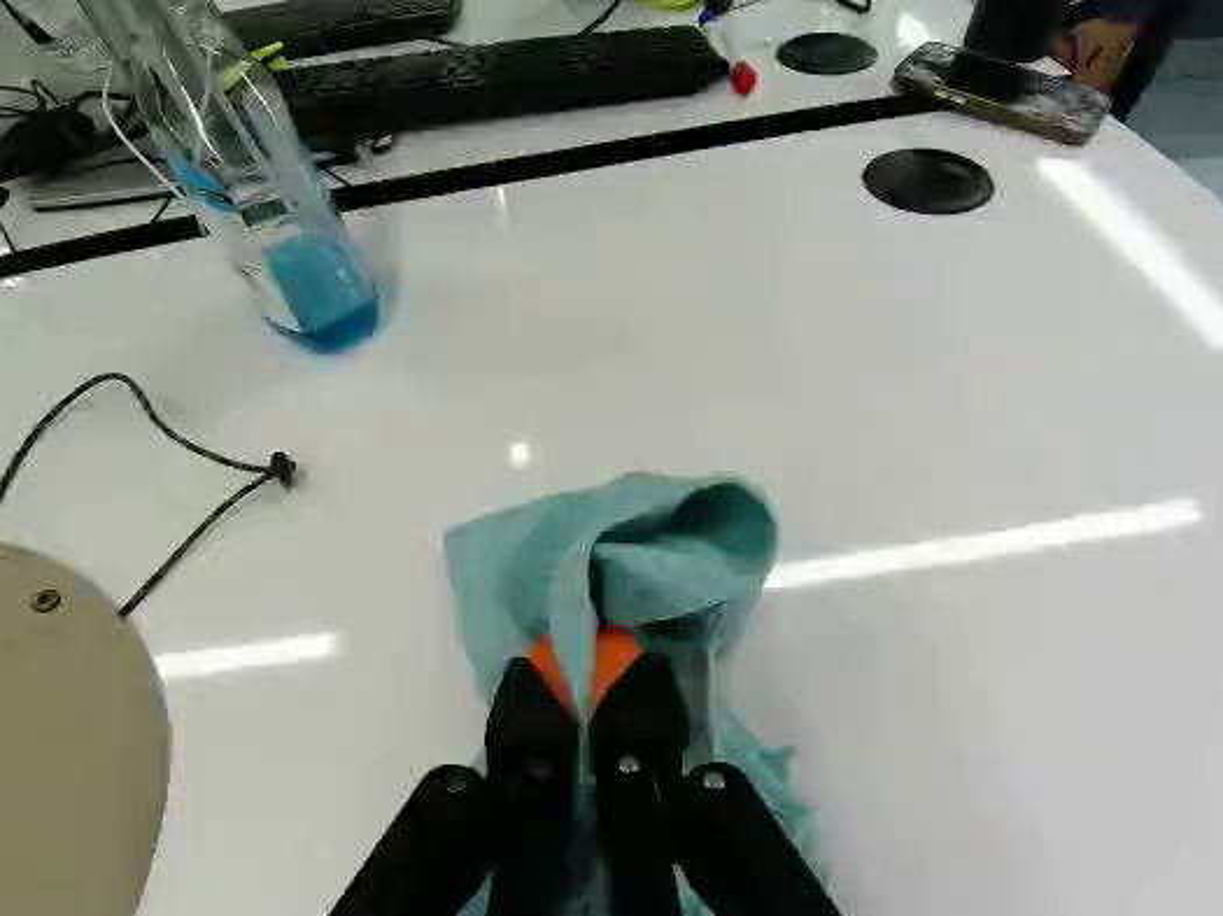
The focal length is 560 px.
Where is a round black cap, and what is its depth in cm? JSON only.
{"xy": [930, 178], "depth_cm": 40.7}
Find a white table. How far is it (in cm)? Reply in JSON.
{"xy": [1026, 430], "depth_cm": 28.9}
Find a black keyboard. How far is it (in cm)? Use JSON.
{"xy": [502, 82], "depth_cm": 47.8}
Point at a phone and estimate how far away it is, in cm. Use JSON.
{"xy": [1002, 92], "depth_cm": 44.3}
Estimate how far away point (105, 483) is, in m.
0.318
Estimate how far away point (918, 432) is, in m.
0.294
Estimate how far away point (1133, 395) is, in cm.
29.5
